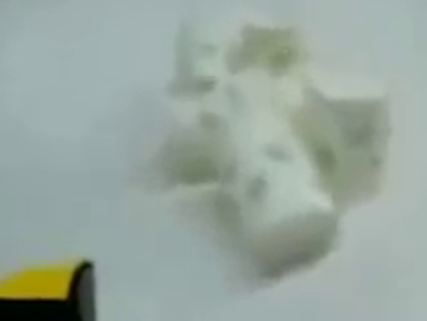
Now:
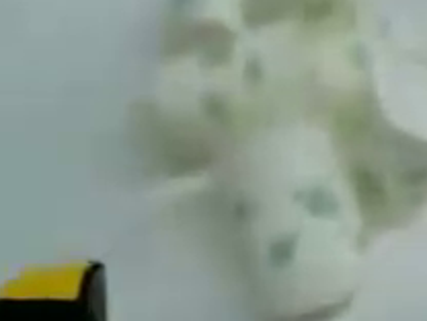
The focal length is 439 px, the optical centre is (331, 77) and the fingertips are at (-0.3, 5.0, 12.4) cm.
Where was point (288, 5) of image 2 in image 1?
[257, 55]
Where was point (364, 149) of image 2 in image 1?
[318, 131]
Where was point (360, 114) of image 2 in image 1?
[311, 106]
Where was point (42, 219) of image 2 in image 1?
[72, 224]
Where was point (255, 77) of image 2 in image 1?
[235, 97]
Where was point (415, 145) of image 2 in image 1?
[349, 109]
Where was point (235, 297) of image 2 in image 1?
[232, 255]
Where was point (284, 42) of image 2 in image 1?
[256, 76]
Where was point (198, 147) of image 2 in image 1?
[198, 161]
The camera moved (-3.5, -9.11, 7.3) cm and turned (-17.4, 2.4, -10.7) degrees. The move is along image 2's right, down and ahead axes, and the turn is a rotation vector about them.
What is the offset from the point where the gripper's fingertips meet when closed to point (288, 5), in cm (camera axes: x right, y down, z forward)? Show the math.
Same point in image 1: (257, 55)
Lens distortion: small
Without the rotation = (257, 55) rotated by (17.4, -2.4, 10.7) degrees = (251, -102)
Parallax in y = -102 - 5 = -107 px
Pixels from centre = -102 - 77 = -179 px
Depth = (focal length × move down - pixels from centre × move ahead) / parallax = (439 × (-9.11) - (-179) × 7.3) / (-107) = (-3999.29 - (-1306.7)) / (-107) = -2692.59 / (-107) = 25.2 cm
Right of the camera = (x - centre x) × depth / focal length = (288 - 331) × 25.2 / 439 = -2.5 cm
Down from the camera = (y - centre y) × depth / focal length = (5 - 77) × 25.2 / 439 = -4.1 cm
From the fingertips = (right, down, depth) - fingertips = (-2.5, -4.1, 25.2) - (-0.3, 5.0, 12.4) = (-2.2, -9.1, 12.8) cm
If I closed now, would that point be between the fingertips? no
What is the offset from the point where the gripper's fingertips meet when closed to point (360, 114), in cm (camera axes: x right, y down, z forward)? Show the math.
Same point in image 1: (311, 106)
Lens distortion: small
Without the rotation = (311, 106) rotated by (17.4, -2.4, 10.7) degrees = (299, -35)
Parallax in y = -35 - 114 = -149 px
Pixels from centre = -35 - 77 = -112 px
Depth = (focal length × move down - pixels from centre × move ahead) / parallax = (439 × (-9.11) - (-112) × 7.3) / (-149) = (-3999.29 - (-817.6)) / (-149) = -3181.69 / (-149) = 21.4 cm
Right of the camera = (x - centre x) × depth / focal length = (360 - 331) × 21.4 / 439 = 1.4 cm
Down from the camera = (y - centre y) × depth / focal length = (114 - 77) × 21.4 / 439 = 1.8 cm
From the fingertips = (right, down, depth) - fingertips = (1.4, 1.8, 21.4) - (-0.3, 5.0, 12.4) = (1.7, -3.2, 9.0) cm
If I closed now, would that point be between the fingertips? no
